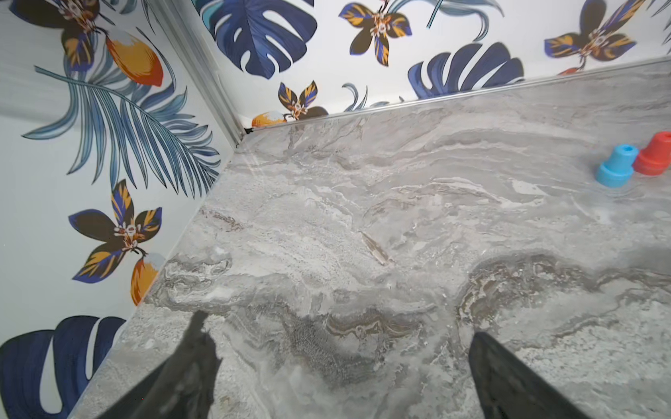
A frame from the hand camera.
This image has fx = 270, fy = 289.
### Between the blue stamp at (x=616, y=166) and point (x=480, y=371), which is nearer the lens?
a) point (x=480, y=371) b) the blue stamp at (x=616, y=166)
a) point (x=480, y=371)

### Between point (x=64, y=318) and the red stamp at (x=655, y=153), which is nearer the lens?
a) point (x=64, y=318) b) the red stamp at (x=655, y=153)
b) the red stamp at (x=655, y=153)

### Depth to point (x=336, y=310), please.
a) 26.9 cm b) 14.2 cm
a) 26.9 cm

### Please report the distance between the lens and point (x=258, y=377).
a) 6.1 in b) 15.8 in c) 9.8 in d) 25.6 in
c) 9.8 in

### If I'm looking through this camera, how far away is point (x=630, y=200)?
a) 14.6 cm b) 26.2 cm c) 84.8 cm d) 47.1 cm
b) 26.2 cm

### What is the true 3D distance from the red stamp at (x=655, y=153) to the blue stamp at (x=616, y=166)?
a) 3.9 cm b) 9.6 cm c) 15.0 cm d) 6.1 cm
a) 3.9 cm

